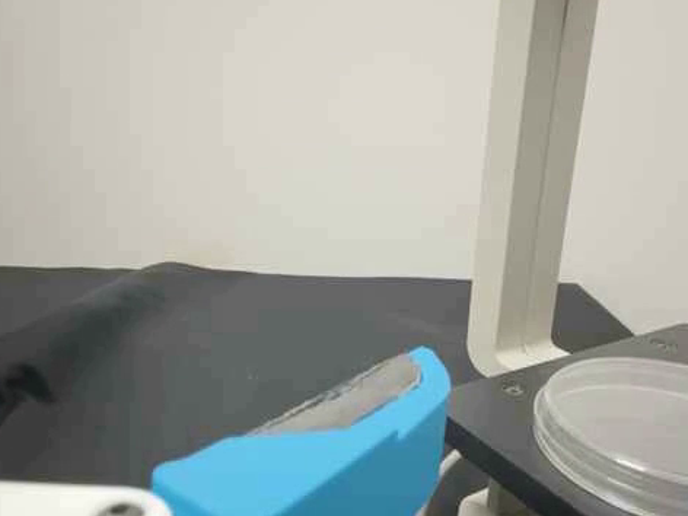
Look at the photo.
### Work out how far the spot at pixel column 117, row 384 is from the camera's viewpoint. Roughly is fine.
~23 inches

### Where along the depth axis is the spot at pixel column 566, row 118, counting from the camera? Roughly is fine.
~12 inches

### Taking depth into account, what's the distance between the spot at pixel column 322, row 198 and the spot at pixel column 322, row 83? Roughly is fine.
~6 inches

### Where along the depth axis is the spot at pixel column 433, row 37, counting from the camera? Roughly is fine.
~30 inches

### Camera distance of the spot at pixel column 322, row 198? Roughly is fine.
~33 inches

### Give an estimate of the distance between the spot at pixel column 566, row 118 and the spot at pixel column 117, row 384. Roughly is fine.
~18 inches

